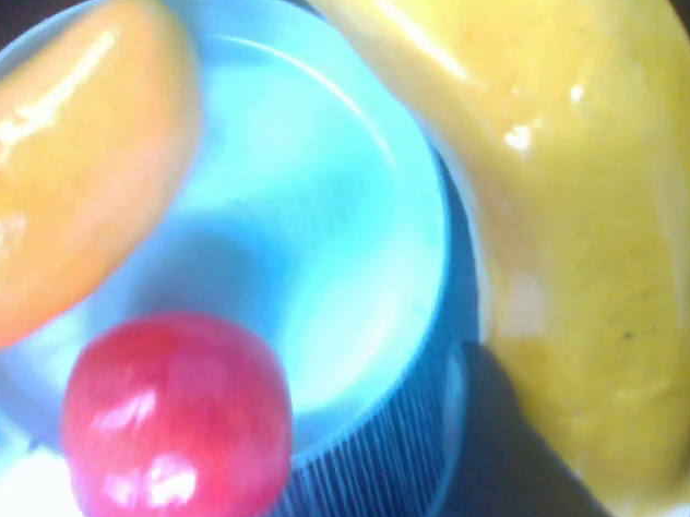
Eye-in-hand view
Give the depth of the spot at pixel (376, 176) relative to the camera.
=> 27.4cm
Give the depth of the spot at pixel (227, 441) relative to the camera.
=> 19.4cm
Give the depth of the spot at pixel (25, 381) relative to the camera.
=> 24.4cm
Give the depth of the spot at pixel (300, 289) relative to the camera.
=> 27.0cm
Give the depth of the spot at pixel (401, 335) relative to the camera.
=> 28.5cm
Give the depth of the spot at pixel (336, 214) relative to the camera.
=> 27.2cm
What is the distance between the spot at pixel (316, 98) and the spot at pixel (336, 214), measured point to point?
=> 4.6cm
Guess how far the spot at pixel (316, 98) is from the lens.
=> 26.2cm
